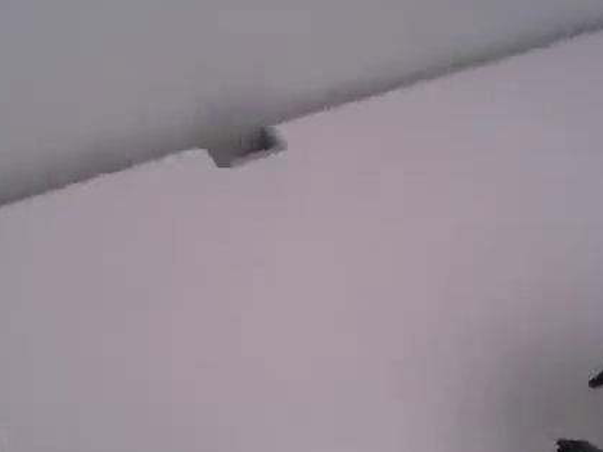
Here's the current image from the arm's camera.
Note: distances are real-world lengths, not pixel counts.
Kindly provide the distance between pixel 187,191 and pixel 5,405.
21.2 centimetres
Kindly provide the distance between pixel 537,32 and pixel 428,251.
37.2 centimetres
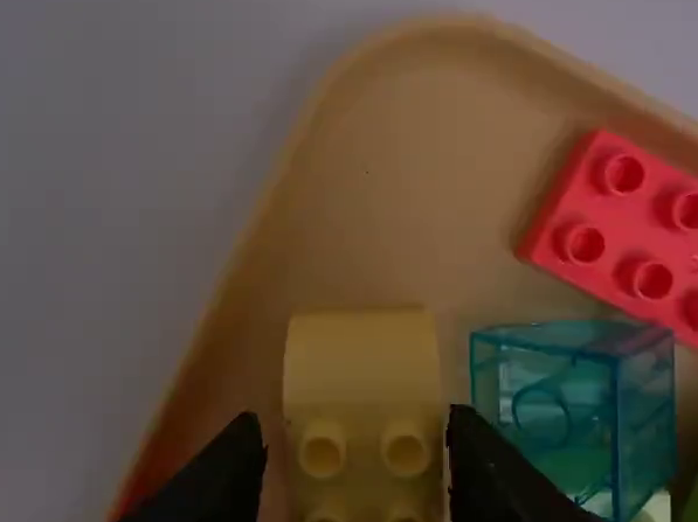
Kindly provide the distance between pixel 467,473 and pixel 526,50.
8.8 centimetres
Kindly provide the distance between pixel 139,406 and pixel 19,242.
5.2 centimetres
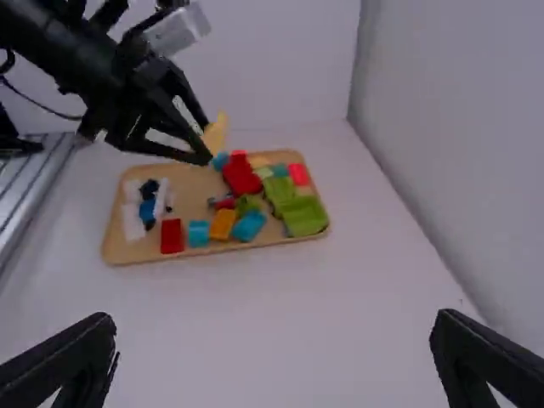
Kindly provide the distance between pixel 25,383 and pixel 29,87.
83.8 centimetres
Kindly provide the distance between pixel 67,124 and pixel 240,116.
40.0 centimetres
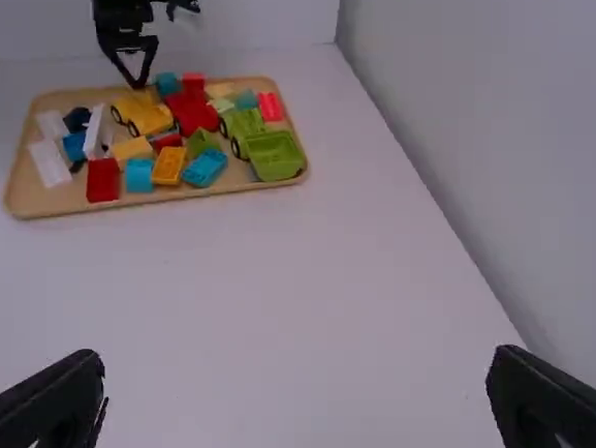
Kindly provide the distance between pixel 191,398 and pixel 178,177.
26.4 centimetres
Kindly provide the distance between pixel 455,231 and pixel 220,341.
34.0 centimetres
